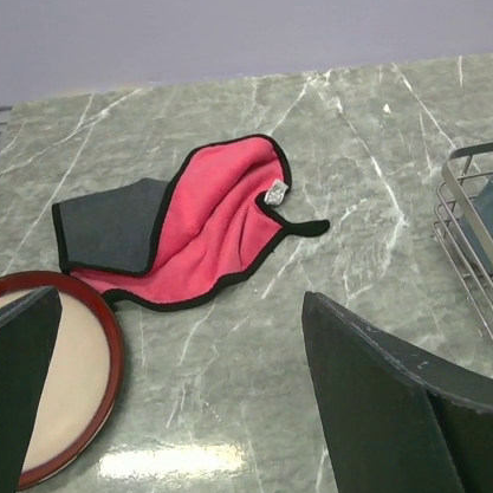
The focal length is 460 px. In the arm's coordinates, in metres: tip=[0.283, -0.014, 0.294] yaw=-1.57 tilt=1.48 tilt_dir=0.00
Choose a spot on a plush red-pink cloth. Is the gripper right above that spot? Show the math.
Plush red-pink cloth: pixel (219, 231)
Spot straight below the gripper: (216, 459)
Error right in the image ≈ 0.007 m
Error up in the image ≈ 0.220 m
Image right, in the arm's axes = (cos(yaw), sin(yaw)) = (cos(-1.57), sin(-1.57)) = (0.001, -1.000)
Image up, in the arm's axes = (-sin(yaw), cos(yaw)) = (1.000, 0.001)
Move = error right * image right + error up * image up = 0.007 * (0.001, -1.000) + 0.220 * (1.000, 0.001) = (0.220, -0.007) m
Goal = tip + move = (0.283, -0.014) + (0.220, -0.007) = (0.503, -0.021) m
Length of the move = sqrt(0.220^2 + (-0.007)^2) = 0.220 m
Lined up (within 0.02 m)? 0.220 >= 0.02, so no
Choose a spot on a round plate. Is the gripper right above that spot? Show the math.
Round plate: pixel (25, 280)
Spot straight below the gripper: (216, 459)
Error right in the image ≈ -0.191 m
Error up in the image ≈ 0.164 m
Image right, in the arm's axes = (cos(yaw), sin(yaw)) = (cos(-1.57), sin(-1.57)) = (0.001, -1.000)
Image up, in the arm's axes = (-sin(yaw), cos(yaw)) = (1.000, 0.001)
Move = error right * image right + error up * image up = -0.191 * (0.001, -1.000) + 0.164 * (1.000, 0.001) = (0.164, 0.191) m
Goal = tip + move = (0.283, -0.014) + (0.164, 0.191) = (0.447, 0.177) m
Length of the move = sqrt(0.164^2 + 0.191^2) = 0.252 m
Lined up (within 0.02 m)? 0.252 >= 0.02, so no
